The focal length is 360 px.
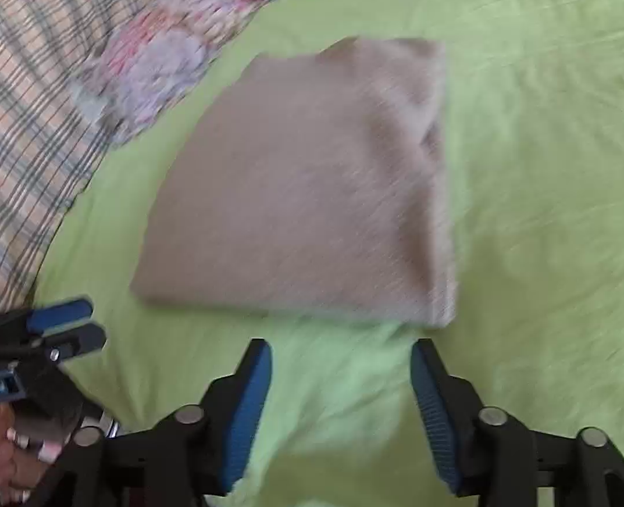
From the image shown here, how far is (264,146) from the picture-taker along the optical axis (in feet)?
0.784

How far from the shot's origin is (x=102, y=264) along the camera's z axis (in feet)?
1.171

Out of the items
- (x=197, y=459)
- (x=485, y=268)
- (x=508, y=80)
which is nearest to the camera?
(x=197, y=459)

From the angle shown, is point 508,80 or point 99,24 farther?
point 99,24

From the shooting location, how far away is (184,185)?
0.853ft

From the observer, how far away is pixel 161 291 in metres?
0.238

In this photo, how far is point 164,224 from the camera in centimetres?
25.4

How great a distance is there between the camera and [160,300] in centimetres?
25.0

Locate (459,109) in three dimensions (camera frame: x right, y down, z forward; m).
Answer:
(0.125, -0.124, 0.270)

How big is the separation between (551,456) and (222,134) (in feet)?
0.950

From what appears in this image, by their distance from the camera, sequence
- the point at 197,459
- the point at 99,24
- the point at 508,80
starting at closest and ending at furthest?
1. the point at 197,459
2. the point at 508,80
3. the point at 99,24

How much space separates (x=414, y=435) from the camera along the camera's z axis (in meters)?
0.144

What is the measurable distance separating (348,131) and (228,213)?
9.2 centimetres

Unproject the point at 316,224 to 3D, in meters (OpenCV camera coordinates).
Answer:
(0.002, -0.016, 0.194)

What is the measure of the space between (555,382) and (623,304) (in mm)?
50

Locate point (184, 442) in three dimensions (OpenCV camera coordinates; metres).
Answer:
(-0.029, 0.042, 0.068)

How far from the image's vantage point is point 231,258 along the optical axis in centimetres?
20.7

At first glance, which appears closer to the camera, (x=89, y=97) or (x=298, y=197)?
(x=298, y=197)

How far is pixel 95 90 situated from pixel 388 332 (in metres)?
0.755

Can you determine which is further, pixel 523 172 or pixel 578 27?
pixel 578 27

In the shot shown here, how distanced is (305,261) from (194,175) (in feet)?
0.424

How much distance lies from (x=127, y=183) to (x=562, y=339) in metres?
0.520

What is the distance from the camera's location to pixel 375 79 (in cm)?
24.8
